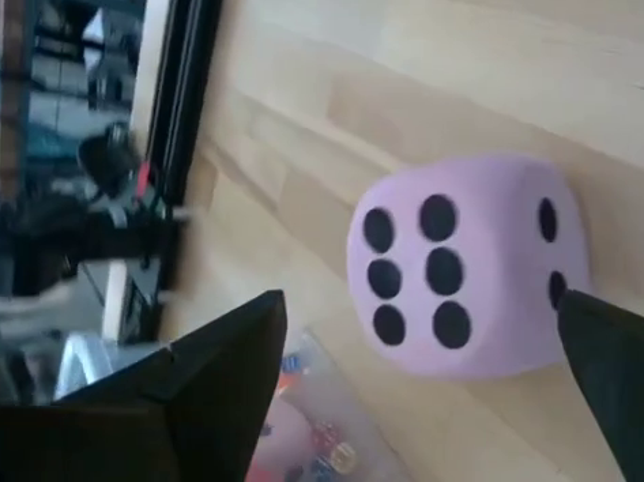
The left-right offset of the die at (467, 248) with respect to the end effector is 1.7 cm to the right.
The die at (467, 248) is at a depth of 15.2 cm.
